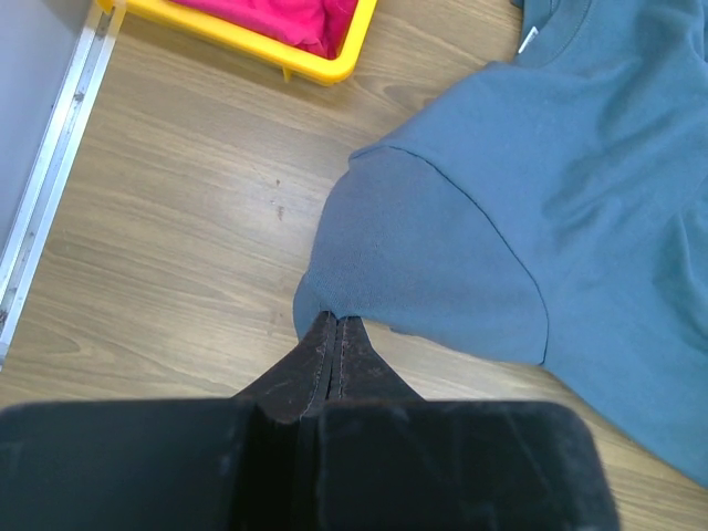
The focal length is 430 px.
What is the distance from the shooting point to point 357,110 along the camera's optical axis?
1.215 ft

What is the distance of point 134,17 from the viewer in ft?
1.156

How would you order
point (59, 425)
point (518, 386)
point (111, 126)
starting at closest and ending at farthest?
point (59, 425) < point (111, 126) < point (518, 386)

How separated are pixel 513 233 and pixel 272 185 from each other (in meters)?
0.205

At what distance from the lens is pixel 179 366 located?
366 millimetres

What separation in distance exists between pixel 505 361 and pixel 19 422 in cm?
37.6

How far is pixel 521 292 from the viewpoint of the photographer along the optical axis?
0.361 metres

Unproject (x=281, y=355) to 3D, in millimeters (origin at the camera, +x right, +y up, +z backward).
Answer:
(-65, -72, -374)

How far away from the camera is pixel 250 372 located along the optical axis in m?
0.372

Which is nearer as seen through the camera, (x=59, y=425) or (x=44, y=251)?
(x=59, y=425)

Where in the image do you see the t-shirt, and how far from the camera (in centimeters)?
(498, 199), 35.1 centimeters

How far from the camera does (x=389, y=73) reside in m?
0.372

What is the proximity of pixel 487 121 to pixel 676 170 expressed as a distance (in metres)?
0.173

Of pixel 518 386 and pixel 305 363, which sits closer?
pixel 305 363

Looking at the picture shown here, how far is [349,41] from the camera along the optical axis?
0.307 meters

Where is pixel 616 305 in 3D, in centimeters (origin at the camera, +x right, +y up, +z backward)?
(23.5, -3.1, -38.9)

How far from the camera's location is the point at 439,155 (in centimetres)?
32.7

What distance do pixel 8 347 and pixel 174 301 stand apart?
142mm
